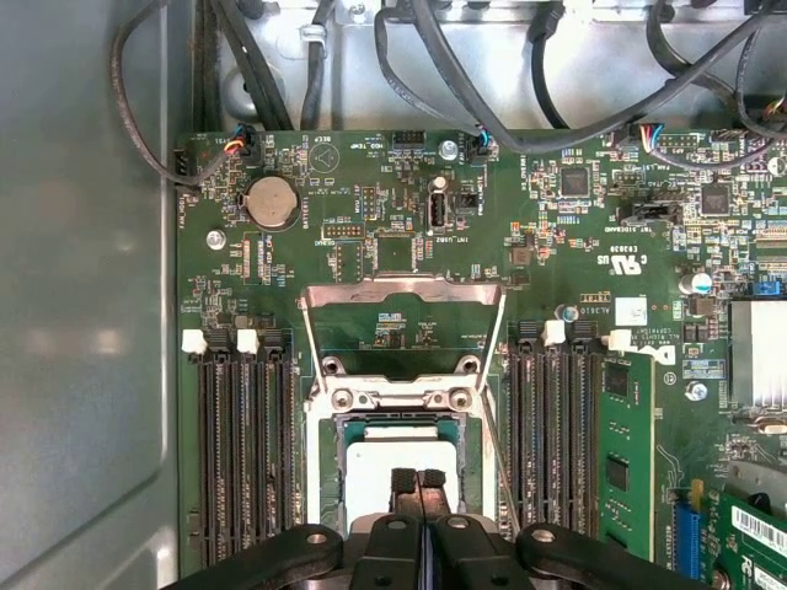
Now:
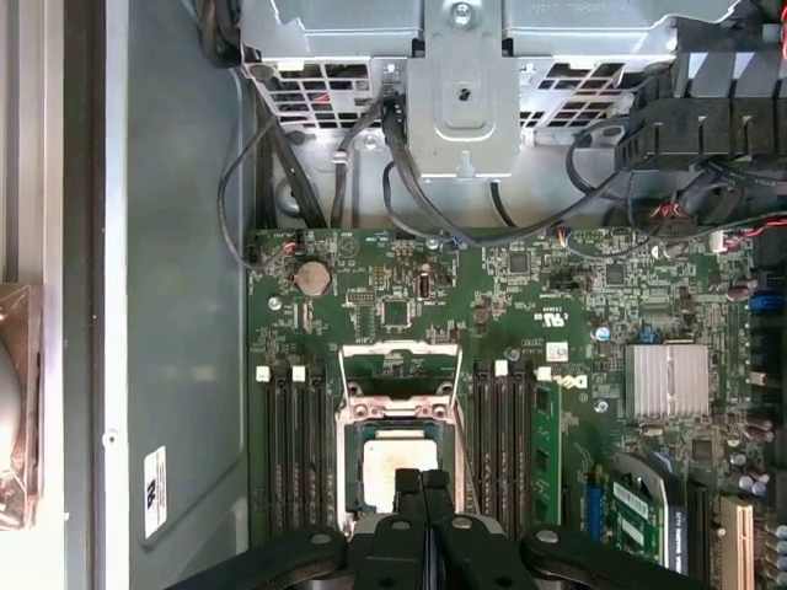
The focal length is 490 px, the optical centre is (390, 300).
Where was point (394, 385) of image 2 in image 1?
[392, 360]
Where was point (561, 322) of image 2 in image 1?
[636, 268]
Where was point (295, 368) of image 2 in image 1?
[242, 332]
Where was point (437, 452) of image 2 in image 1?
[456, 460]
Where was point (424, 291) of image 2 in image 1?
[438, 219]
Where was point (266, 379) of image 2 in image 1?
[198, 349]
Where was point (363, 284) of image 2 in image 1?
[346, 212]
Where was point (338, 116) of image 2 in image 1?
out of view
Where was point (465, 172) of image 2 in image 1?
out of view
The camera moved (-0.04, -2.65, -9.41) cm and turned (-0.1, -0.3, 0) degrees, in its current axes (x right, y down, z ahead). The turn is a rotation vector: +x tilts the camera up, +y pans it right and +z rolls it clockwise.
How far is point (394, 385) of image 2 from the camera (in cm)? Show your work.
In image 1: (392, 360)
Lens distortion: small
Corrected for the turn = (392, 360) rotated by (0.1, 0.3, 0) degrees = (395, 359)
Disparity in y = 359 - 385 = -26 px
Pixels from centre = 359 - 300 = 59 px
Depth = (focal length * move down - pixels from centre * move ahead) / disparity = (490 * (-2.65) - 59 * (-9.41)) / (-26) = (-1298.5 - (-555.19)) / (-26) = -743.31 / (-26) = 28.6 cm
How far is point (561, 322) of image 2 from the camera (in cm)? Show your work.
In image 1: (636, 268)
Lens distortion: small
Corrected for the turn = (636, 268) rotated by (0.1, 0.3, 0) degrees = (639, 267)
Disparity in x = 639 - 561 = 78 px
Pixels from centre = 639 - 390 = 249 px
Depth = (focal length * move right - pixels from centre * move ahead) / disparity = (490 * (-0.04) - 249 * (-9.41)) / 78 = (-19.6 - (-2343.09)) / 78 = 2323.49 / 78 = 29.8 cm
